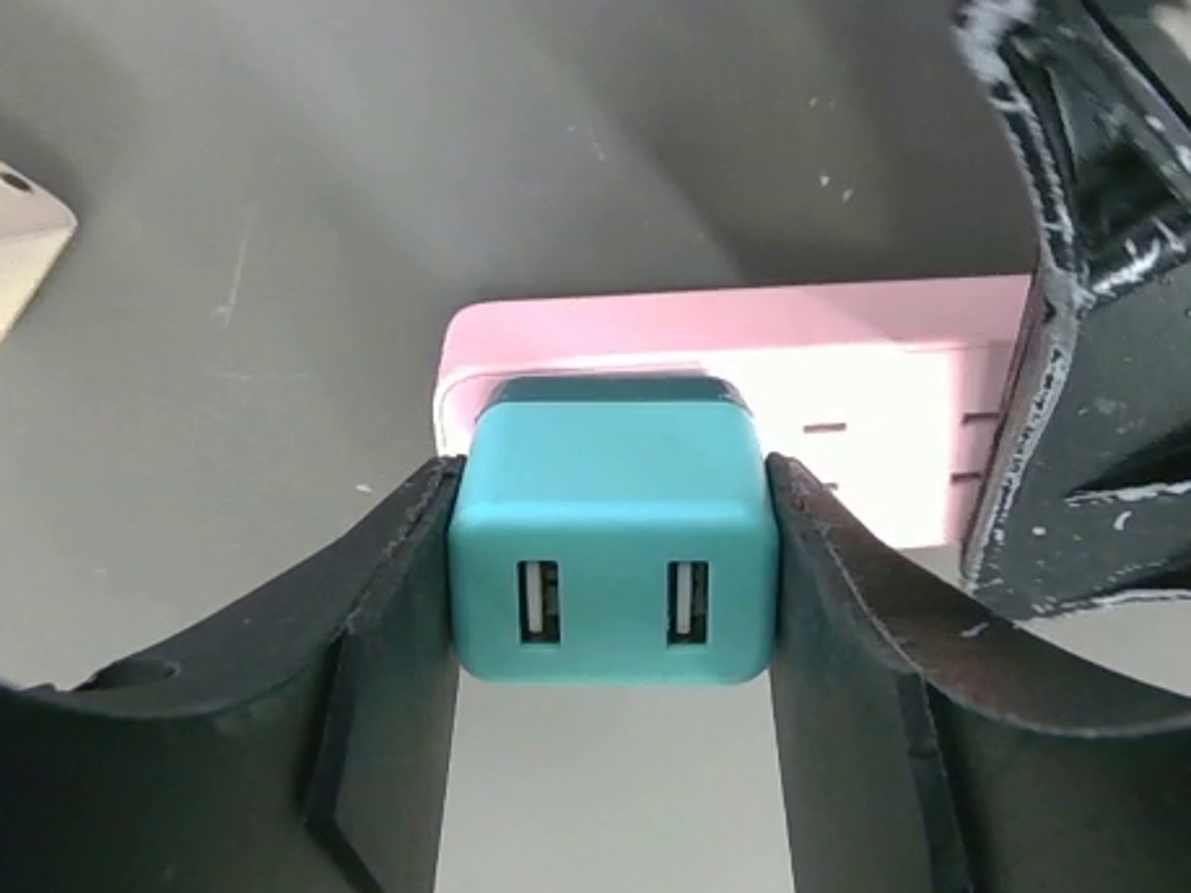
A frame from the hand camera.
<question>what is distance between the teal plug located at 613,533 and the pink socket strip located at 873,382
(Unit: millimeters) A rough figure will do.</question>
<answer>67</answer>
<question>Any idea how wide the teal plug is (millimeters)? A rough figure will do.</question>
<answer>39</answer>
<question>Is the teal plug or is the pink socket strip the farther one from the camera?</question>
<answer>pink socket strip</answer>
